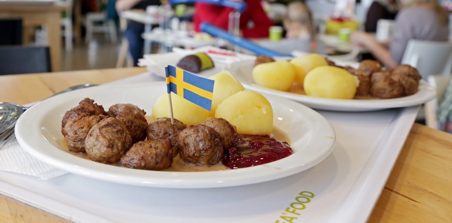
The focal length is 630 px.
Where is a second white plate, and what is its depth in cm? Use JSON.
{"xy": [332, 102], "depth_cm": 68.2}
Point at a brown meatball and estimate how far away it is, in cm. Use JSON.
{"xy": [149, 155], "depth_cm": 50.1}
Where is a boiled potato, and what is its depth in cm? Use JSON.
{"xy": [331, 83], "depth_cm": 70.8}
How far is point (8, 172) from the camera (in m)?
0.52
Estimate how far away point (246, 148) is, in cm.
55.0
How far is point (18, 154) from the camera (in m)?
0.54
